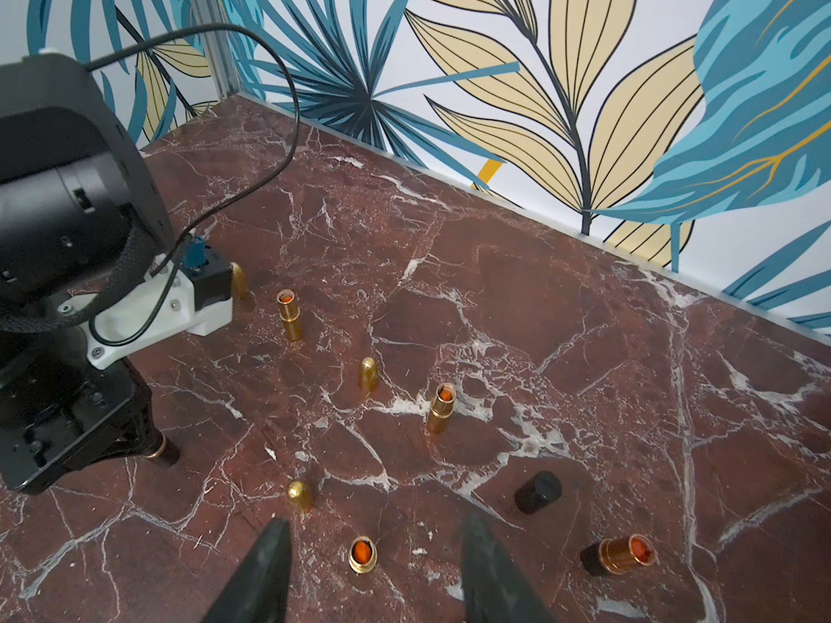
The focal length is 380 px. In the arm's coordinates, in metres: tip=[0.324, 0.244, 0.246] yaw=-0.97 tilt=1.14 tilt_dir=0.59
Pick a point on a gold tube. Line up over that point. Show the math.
Gold tube: at (285, 298)
Spot straight below the gripper: (364, 609)
Gap right in the image ≈ -0.080 m
Gap up in the image ≈ 0.222 m
Image right, in the arm's axes = (cos(yaw), sin(yaw)) = (cos(-0.97), sin(-0.97)) = (0.565, -0.825)
Image up, in the arm's axes = (-sin(yaw), cos(yaw)) = (0.825, 0.565)
Move = gap right × image right + gap up × image up = -0.080 × (0.565, -0.825) + 0.222 × (0.825, 0.565) = (0.138, 0.191) m
New position = tip + move = (0.324, 0.244) + (0.138, 0.191) = (0.462, 0.435) m
Distance to move = √(0.138² + 0.191²) = 0.236 m
Lined up before moving (within 0.02 m)? 0.236 ≥ 0.02, so no
